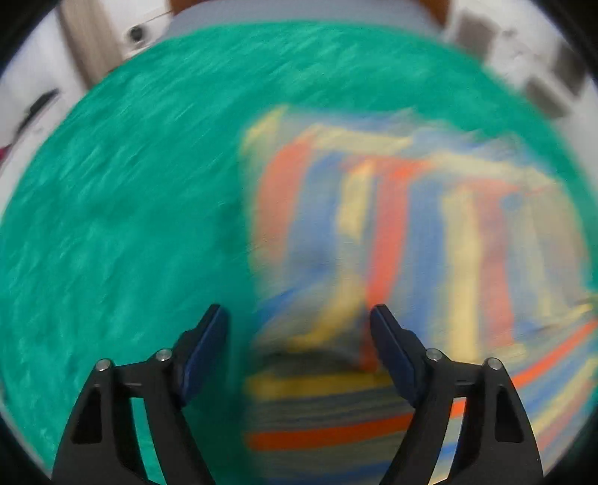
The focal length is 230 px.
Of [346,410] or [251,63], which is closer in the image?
[346,410]

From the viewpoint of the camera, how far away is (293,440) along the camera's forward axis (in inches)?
3.31

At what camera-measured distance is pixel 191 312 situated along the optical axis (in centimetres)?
11.4

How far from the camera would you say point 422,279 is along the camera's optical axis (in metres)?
0.119

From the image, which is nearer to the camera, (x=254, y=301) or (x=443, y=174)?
(x=254, y=301)

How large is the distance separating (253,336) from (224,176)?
111 millimetres

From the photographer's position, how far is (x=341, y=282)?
120 mm

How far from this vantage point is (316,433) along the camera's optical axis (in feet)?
0.280

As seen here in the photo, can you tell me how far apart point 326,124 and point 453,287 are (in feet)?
0.531

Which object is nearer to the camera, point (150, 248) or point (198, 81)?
point (150, 248)

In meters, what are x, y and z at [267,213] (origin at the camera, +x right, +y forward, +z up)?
(-0.018, 0.139, 0.021)

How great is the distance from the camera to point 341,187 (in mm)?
148

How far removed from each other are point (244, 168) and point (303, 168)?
0.043 metres

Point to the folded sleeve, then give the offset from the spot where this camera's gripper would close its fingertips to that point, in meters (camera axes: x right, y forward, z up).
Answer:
(373, 223), offset (0.048, 0.005, 0.049)

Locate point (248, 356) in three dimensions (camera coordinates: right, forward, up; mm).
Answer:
(-24, 104, -55)

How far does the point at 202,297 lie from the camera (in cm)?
11.8

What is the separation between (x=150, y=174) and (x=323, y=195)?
0.147 meters

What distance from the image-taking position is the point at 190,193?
0.150 meters
